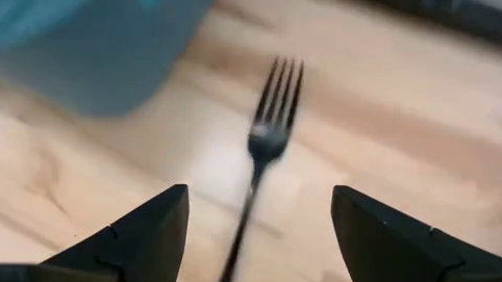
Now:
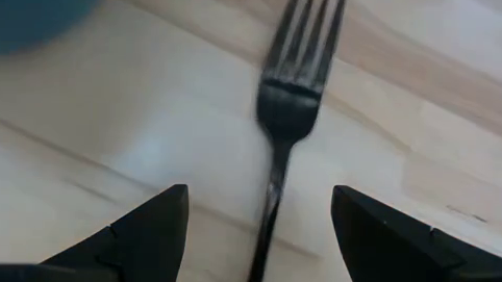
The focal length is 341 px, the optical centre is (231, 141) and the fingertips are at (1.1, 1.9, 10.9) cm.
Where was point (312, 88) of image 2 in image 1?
[284, 129]
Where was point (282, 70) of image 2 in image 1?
[265, 119]
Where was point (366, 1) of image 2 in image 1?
[330, 70]
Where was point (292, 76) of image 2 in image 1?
[271, 122]
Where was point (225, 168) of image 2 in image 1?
[225, 176]
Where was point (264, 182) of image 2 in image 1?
[247, 186]
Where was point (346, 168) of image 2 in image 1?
[303, 178]
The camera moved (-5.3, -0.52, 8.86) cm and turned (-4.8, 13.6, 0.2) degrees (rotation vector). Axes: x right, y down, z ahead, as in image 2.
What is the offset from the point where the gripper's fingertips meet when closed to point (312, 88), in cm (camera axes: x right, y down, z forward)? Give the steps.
In image 1: (284, 129)
Lens distortion: small
Without the rotation = (284, 129) rotated by (4.8, -13.6, -0.2) degrees = (203, 100)
Shift in x = 203 - 312 = -109 px
Pixels from centre = 203 - 231 = -28 px
Depth = (focal length · move right - pixels from centre · move ahead) / shift = (341 · (-5.3) - (-28) · 8.86) / (-109) = (-1807.3 - (-248.08)) / (-109) = -1559.22 / (-109) = 14.3 cm
Right of the camera = (x - centre x) · depth / focal length = (312 - 231) · 14.3 / 341 = 3.4 cm
Down from the camera = (y - centre y) · depth / focal length = (88 - 141) · 14.3 / 341 = -2.2 cm
Offset = (right, down, depth) - fingertips = (3.4, -2.2, 14.3) - (1.1, 1.9, 10.9) = (2.3, -4.1, 3.4) cm
Between the fingers? no
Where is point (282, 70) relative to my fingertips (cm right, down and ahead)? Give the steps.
In image 1: (265, 119)
Lens distortion: small
Without the rotation = (265, 119) rotated by (4.8, -13.6, -0.2) degrees = (183, 90)
Shift in x = 183 - 282 = -99 px
Pixels from centre = 183 - 231 = -48 px
Depth = (focal length · move right - pixels from centre · move ahead) / shift = (341 · (-5.3) - (-48) · 8.86) / (-99) = (-1807.3 - (-425.28)) / (-99) = -1382.02 / (-99) = 14.0 cm
Right of the camera = (x - centre x) · depth / focal length = (282 - 231) · 14.0 / 341 = 2.1 cm
Down from the camera = (y - centre y) · depth / focal length = (70 - 141) · 14.0 / 341 = -2.9 cm
Offset = (right, down, depth) - fingertips = (2.1, -2.9, 14.0) - (1.1, 1.9, 10.9) = (1.0, -4.8, 3.1) cm
Between the fingers? no
